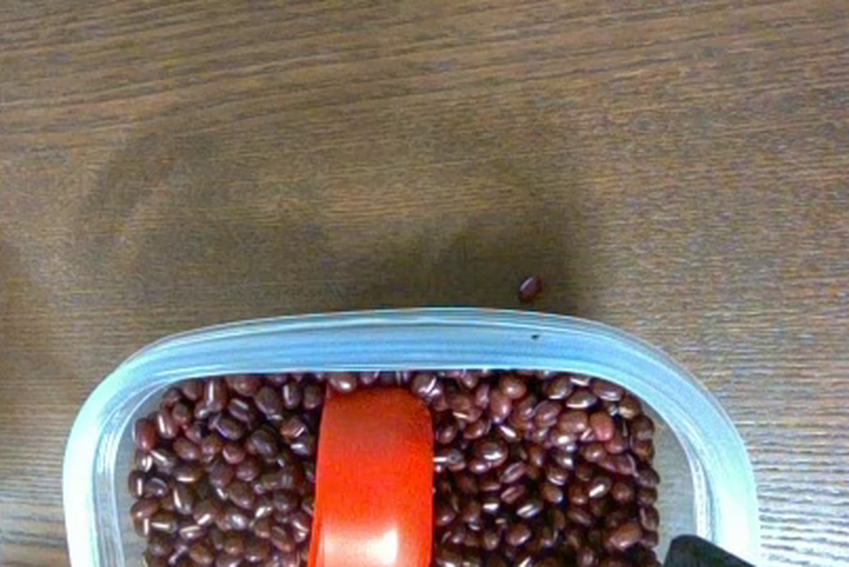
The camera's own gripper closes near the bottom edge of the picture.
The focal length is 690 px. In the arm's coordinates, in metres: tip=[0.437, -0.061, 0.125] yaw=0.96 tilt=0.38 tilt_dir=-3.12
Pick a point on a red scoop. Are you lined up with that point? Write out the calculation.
Red scoop: at (373, 490)
Going straight down, the gripper lands at: (405, 423)
Error right in the picture ≈ -0.006 m
Error up in the picture ≈ -0.013 m
Picture right, in the arm's axes = (cos(yaw), sin(yaw)) = (cos(0.96), sin(0.96)) = (0.574, 0.819)
Picture up, in the arm's axes = (-sin(yaw), cos(yaw)) = (-0.819, 0.574)
Move = error right × picture right + error up × picture up = -0.006 × (0.574, 0.819) + (-0.013) × (-0.819, 0.574) = (0.007, -0.012) m
Target = tip + move = (0.437, -0.061) + (0.007, -0.012) = (0.444, -0.073) m
Length of the move = √(0.007² + (-0.012)²) = 0.014 m
Lined up (within 0.02 m)? 0.014 < 0.02, so yes
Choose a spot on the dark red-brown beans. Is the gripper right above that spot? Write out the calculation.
Dark red-brown beans: at (553, 506)
Going straight down, the gripper lands at: (405, 423)
Error right in the picture ≈ 0.036 m
Error up in the picture ≈ -0.026 m
Picture right, in the arm's axes = (cos(yaw), sin(yaw)) = (cos(0.96), sin(0.96)) = (0.574, 0.819)
Picture up, in the arm's axes = (-sin(yaw), cos(yaw)) = (-0.819, 0.574)
Move = error right × picture right + error up × picture up = 0.036 × (0.574, 0.819) + (-0.026) × (-0.819, 0.574) = (0.042, 0.015) m
Target = tip + move = (0.437, -0.061) + (0.042, 0.015) = (0.479, -0.046) m
Length of the move = √(0.042² + 0.015²) = 0.045 m
Lined up (within 0.02 m)? 0.045 ≥ 0.02, so no
